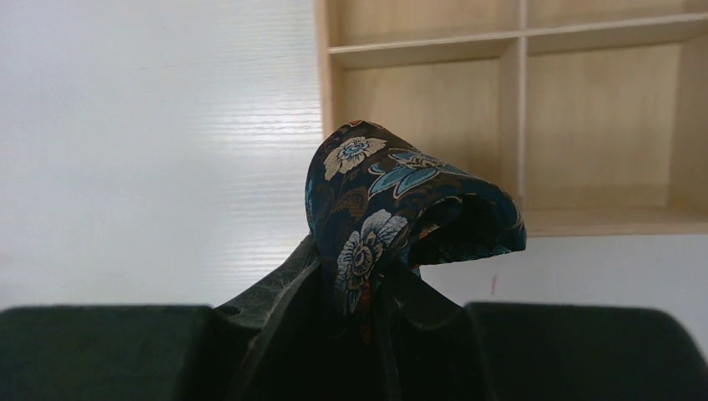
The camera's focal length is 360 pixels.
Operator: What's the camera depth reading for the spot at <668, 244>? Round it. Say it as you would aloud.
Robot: Twenty-five centimetres
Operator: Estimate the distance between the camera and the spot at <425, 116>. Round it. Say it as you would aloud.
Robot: Twenty-five centimetres
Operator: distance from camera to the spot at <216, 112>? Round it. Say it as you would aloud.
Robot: Twenty-seven centimetres
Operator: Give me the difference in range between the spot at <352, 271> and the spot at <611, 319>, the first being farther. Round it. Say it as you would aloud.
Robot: Six centimetres
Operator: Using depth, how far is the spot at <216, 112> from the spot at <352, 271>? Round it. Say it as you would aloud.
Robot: Twenty-two centimetres
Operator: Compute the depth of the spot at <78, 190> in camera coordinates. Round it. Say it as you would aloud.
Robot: Thirty centimetres
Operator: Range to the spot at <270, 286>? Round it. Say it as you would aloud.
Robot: Nine centimetres
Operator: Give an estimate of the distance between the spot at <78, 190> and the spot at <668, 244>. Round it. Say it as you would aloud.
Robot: Forty-five centimetres
